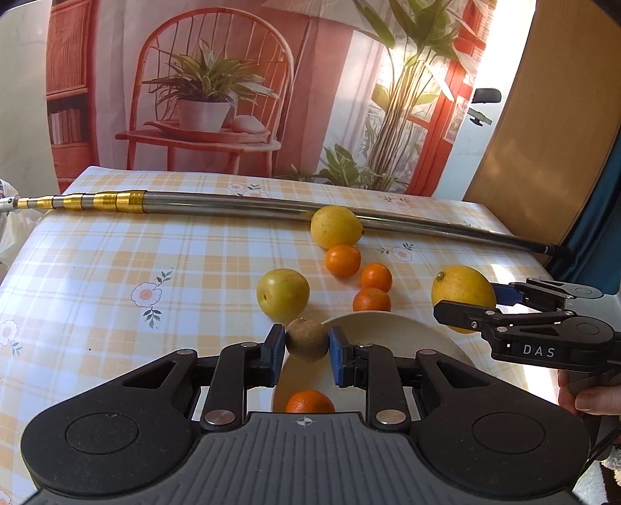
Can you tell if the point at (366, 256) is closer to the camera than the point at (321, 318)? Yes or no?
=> no
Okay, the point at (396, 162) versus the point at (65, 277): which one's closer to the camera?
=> the point at (65, 277)
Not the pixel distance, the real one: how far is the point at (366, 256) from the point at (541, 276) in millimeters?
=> around 409 mm
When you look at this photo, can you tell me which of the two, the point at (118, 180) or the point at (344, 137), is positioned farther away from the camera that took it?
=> the point at (344, 137)
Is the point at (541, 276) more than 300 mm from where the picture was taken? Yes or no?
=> yes
